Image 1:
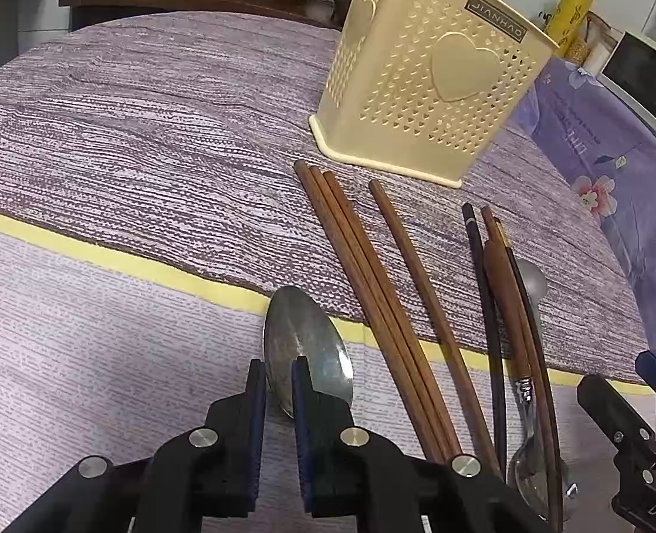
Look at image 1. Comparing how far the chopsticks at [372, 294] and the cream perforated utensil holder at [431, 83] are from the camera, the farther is the cream perforated utensil holder.
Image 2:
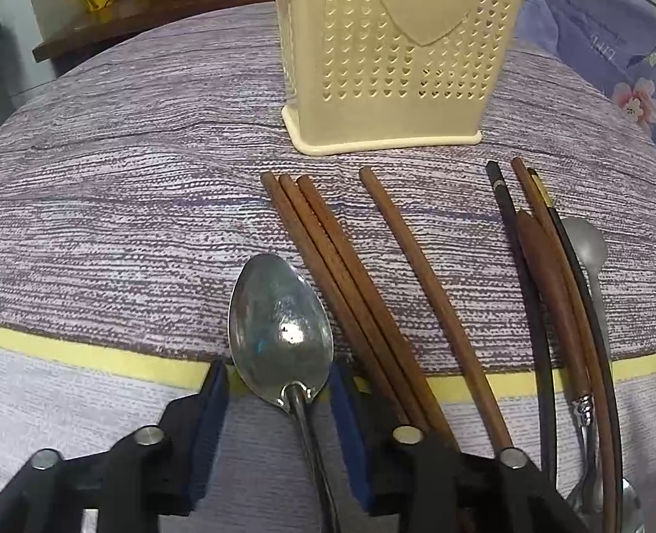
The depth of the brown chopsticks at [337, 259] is 15.4 cm.
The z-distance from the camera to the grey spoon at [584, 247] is 17.8 cm.
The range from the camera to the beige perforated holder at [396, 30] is 15.1 cm.
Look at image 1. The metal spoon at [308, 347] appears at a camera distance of 13.2 cm.
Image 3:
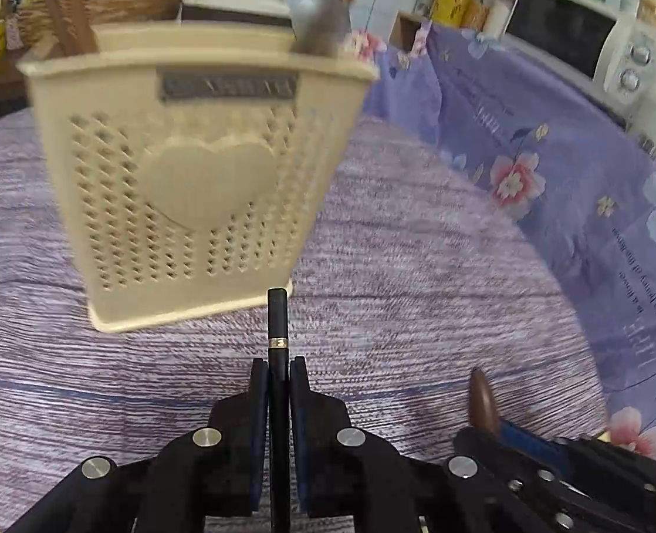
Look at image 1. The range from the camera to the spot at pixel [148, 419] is 10.5 cm.
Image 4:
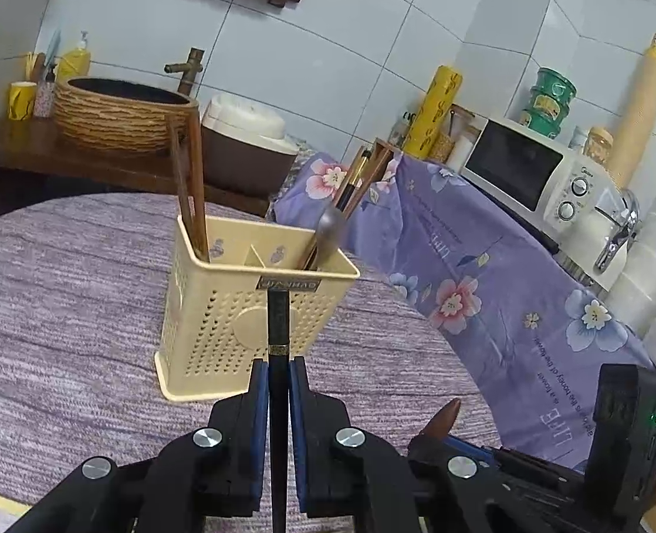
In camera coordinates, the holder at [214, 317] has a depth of 25.0 cm.
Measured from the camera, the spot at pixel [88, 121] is 59.6 cm away.
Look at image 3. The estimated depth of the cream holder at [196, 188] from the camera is 14.0 cm.
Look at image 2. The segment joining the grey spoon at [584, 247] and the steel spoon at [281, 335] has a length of 18.4 cm.
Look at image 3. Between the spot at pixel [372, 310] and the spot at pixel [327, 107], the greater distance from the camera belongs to the spot at pixel [372, 310].
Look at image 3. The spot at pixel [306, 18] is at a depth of 14.8 cm.
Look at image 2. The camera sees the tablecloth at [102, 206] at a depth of 17.1 cm.
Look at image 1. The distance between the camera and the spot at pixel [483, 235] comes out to 26.3 cm.
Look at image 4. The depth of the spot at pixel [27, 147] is 56.3 cm.
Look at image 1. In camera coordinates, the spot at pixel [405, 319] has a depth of 17.1 cm.
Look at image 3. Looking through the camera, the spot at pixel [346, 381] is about 20.9 cm away.
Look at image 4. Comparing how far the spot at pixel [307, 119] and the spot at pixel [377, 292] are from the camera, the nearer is the spot at pixel [377, 292].
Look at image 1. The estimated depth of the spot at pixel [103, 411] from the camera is 9.9 cm.
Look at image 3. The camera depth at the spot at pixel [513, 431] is 14.6 cm.
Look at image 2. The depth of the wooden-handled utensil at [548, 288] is 14.1 cm.
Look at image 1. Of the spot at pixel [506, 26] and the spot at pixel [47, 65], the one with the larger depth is the spot at pixel [47, 65].
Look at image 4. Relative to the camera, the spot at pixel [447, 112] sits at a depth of 115.6 cm.
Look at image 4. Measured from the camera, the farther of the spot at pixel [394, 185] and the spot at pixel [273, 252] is the spot at pixel [394, 185].
